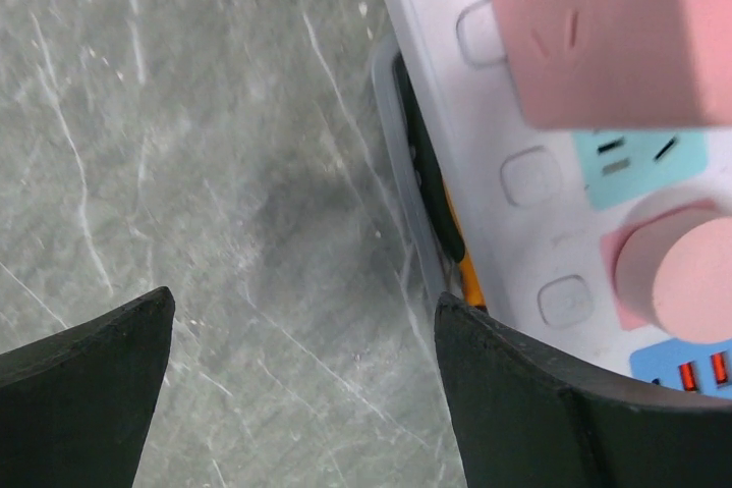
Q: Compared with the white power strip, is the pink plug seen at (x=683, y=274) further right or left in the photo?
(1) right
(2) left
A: (1) right
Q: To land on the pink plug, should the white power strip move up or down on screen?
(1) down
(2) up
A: (1) down
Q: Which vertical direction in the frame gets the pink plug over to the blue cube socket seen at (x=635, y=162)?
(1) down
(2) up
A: (2) up
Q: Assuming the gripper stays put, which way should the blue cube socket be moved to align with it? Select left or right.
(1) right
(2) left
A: (2) left
